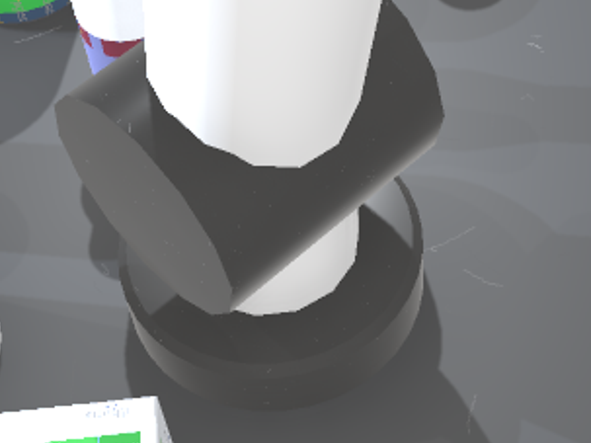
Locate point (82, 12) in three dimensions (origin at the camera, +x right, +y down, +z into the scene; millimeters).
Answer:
(-87, -85, 591)

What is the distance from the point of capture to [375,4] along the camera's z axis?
41.6 centimetres

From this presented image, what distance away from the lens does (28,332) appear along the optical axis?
591 mm

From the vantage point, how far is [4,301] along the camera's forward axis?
60.0cm

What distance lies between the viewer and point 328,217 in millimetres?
490

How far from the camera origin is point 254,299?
1.761 ft

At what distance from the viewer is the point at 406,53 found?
0.482 meters

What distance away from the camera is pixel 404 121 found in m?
0.490

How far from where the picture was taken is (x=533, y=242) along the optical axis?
1.959 ft

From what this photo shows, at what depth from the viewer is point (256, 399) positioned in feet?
1.802
